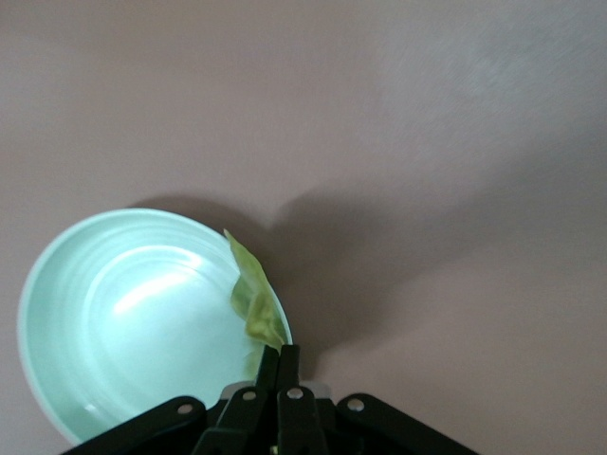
Q1. How far from the camera would you say pixel 289,123 is?
A1. approx. 23.9cm

Q2. How far away from the viewer does pixel 312,406 sit?
A2. approx. 11.0cm

Q3. Which sits further from the lens, pixel 562,157 or pixel 37,207?
A3. pixel 37,207

Q4. How far does the camera sit from pixel 471,146?
A4. approx. 22.5cm

Q5. What distance separates pixel 411,395 from the camera?
A5. approx. 25.7cm

